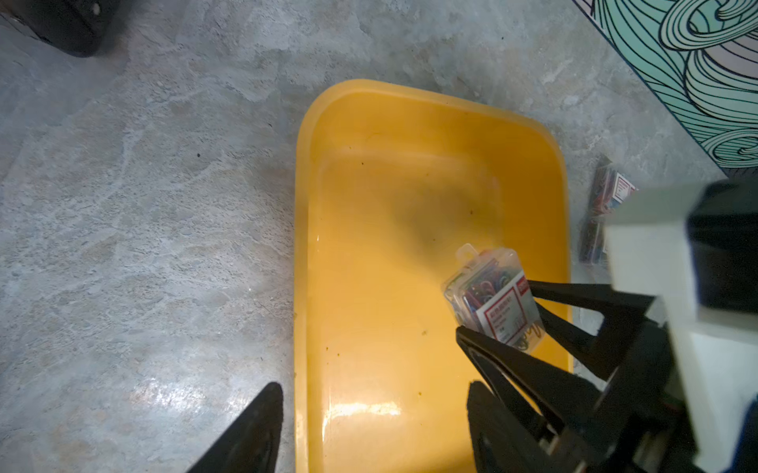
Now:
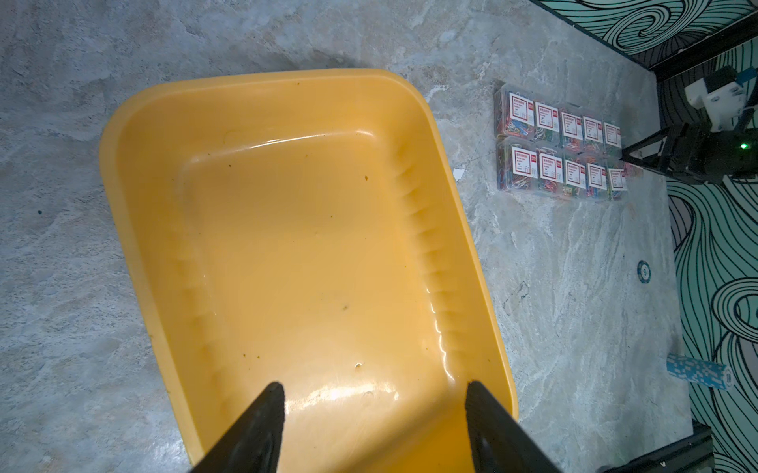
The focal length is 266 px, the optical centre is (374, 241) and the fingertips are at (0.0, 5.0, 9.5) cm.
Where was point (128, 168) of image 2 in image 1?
[309, 147]
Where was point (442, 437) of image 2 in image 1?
out of view
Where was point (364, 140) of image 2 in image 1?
[481, 177]
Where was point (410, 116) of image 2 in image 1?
[540, 171]
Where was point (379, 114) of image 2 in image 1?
[509, 160]
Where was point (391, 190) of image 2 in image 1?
[494, 232]
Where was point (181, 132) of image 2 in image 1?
[344, 123]
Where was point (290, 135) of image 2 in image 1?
[421, 152]
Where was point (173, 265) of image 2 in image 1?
[306, 244]
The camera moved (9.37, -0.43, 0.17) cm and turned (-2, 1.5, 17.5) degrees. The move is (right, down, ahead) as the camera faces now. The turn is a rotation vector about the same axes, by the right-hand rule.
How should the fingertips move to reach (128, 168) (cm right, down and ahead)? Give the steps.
In image 1: (309, 147)
Lens distortion: small
With the camera's turn undone = (309, 147) rotated by (2, -1.5, -17.5) degrees = (274, 161)
Disparity in x = 274 - 128 = 146 px
Pixels from centre = 274 - 374 = -100 px
Depth = (focal length * move right - pixels from centre * move ahead) / disparity = (266 * 9.37 - (-100) * 0.17) / 146 = (2492.42 - (-17)) / 146 = 2509.42 / 146 = 17.2 cm
Right of the camera ≈ -15.9 cm
Down from the camera ≈ -4.4 cm
From the fingertips = (right, down, depth) - fingertips = (-15.9, -4.4, 17.2) - (0.0, 5.0, 9.5) = (-15.9, -9.4, 7.7) cm
Is that point where the fingertips would close? no
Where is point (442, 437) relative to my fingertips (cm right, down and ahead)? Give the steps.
In image 1: out of view, so can't triangulate
Depth by eye ≈ 26.7 cm
Right of the camera ≈ 6.9 cm
Down from the camera ≈ 18.5 cm
From the fingertips = (right, down, depth) - fingertips = (6.9, 18.5, 26.7) - (0.0, 5.0, 9.5) = (6.9, 13.5, 17.2) cm
Is that point where the fingertips would close? no
